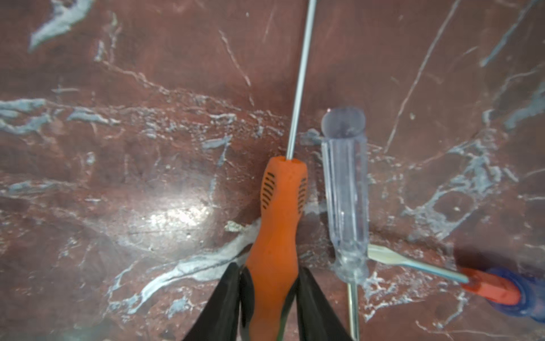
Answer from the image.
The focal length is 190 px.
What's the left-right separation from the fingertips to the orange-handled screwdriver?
Right by 0.1 cm
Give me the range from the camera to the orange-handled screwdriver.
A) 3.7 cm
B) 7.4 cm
B)
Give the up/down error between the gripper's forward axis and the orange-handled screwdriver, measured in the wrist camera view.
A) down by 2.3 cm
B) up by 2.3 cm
B)
